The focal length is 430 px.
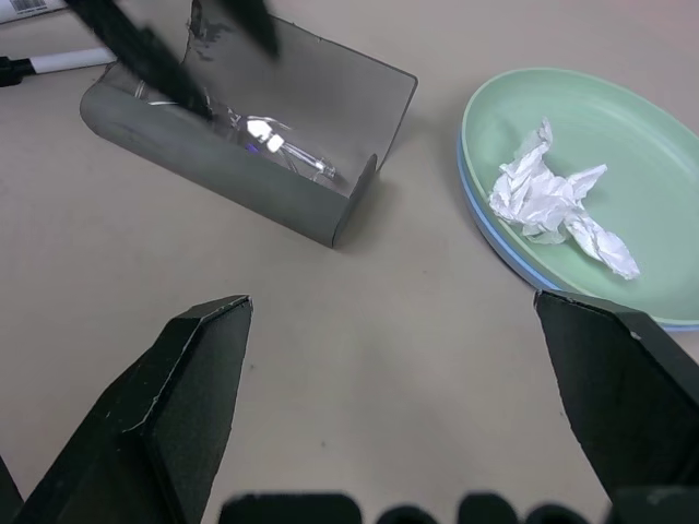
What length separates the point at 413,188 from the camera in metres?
0.206

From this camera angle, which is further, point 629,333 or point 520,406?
point 520,406

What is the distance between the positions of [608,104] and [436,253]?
0.168 m

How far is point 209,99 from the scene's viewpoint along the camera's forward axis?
0.182 m

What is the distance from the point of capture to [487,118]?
0.227 metres

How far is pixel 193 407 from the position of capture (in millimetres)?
68

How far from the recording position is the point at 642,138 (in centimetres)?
26.0

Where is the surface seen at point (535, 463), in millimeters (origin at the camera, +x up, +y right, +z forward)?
(-63, 60, 133)

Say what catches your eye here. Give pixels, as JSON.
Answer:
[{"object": "crumpled white tissue", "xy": [557, 201]}, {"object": "clear glasses", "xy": [279, 143]}]

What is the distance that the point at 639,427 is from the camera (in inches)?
2.63

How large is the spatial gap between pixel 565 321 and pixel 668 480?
0.032 metres

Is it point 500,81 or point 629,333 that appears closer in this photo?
point 629,333

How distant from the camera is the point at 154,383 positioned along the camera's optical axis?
6.2 centimetres

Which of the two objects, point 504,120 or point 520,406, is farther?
point 504,120

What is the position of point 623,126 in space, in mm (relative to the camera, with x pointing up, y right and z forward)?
(84, 171, 262)

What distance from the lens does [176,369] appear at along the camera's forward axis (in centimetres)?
6.4

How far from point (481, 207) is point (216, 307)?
5.23 inches

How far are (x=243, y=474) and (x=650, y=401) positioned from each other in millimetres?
103
